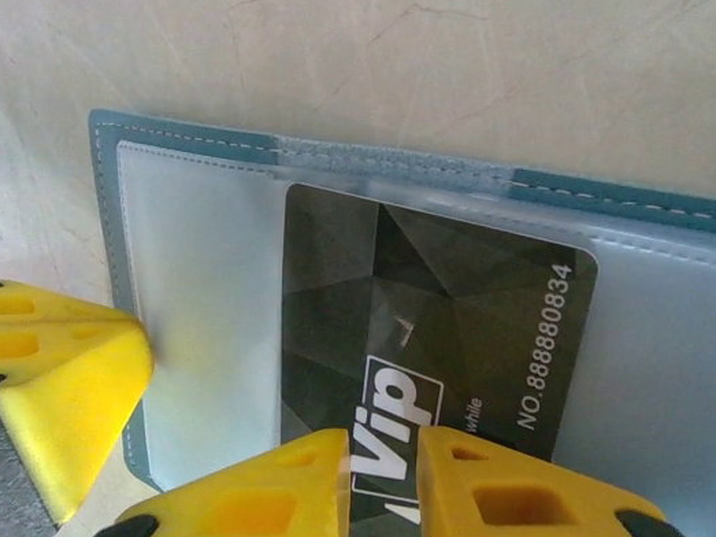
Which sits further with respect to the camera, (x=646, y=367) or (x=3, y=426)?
(x=3, y=426)

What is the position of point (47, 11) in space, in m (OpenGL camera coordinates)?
(-0.081, 0.067, -0.140)

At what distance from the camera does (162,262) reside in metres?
0.129

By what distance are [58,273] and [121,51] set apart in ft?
0.242

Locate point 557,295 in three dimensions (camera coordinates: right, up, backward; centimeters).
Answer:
(2.9, -0.4, -7.8)

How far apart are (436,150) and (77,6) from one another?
0.104 m

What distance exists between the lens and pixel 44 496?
4.12 inches

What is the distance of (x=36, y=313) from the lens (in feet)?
0.396

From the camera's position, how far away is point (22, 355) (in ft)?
0.359

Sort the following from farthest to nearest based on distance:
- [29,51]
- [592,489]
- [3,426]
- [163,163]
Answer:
[29,51]
[163,163]
[3,426]
[592,489]

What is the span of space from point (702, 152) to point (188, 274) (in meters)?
0.102

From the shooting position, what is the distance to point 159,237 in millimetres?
128

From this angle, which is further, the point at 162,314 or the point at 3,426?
the point at 162,314

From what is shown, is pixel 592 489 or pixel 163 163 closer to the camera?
pixel 592 489

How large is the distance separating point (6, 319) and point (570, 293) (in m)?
0.112

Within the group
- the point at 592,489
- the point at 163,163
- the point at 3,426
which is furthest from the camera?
the point at 163,163

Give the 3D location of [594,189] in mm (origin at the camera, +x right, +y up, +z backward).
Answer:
(35, 12, -77)

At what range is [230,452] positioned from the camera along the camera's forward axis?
5.10 inches

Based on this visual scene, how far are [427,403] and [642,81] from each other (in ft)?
0.194

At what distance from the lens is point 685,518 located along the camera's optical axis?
0.074 m

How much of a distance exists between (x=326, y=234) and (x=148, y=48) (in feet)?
0.217

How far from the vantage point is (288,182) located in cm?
10.1

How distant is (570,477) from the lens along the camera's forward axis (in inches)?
2.79
